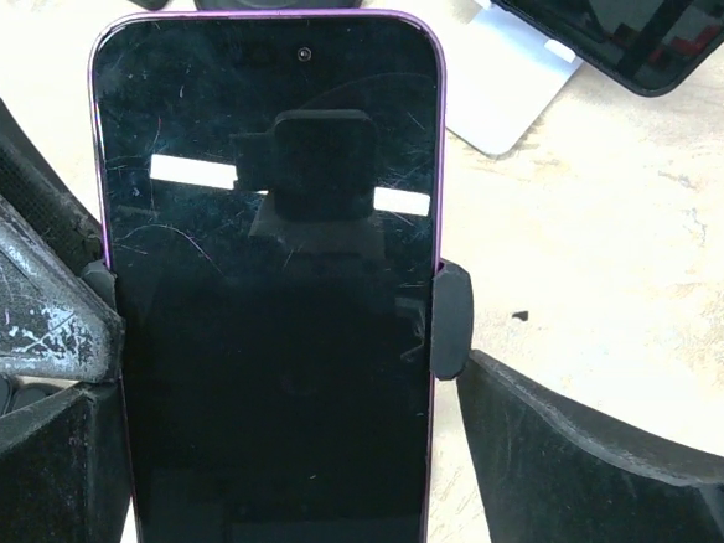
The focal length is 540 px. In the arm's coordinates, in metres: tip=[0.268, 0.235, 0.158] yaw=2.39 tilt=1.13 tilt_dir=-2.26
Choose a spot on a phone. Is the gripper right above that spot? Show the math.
Phone: pixel (269, 110)
Where the gripper would land: (305, 361)
Offset right in the image ≈ 0.002 m
Offset up in the image ≈ 0.040 m
Image right, in the arm's axes = (cos(yaw), sin(yaw)) = (cos(2.39), sin(2.39)) = (-0.731, 0.683)
Image up, in the arm's axes = (-sin(yaw), cos(yaw)) = (-0.683, -0.731)
Move = offset right × image right + offset up × image up = 0.002 × (-0.731, 0.683) + 0.040 × (-0.683, -0.731) = (-0.029, -0.028) m
Target = tip + move = (0.268, 0.235) + (-0.029, -0.028) = (0.239, 0.207) m
Length of the move = √((-0.029)² + (-0.028)²) = 0.040 m
Lined up (within 0.02 m)? 0.040 ≥ 0.02, so no
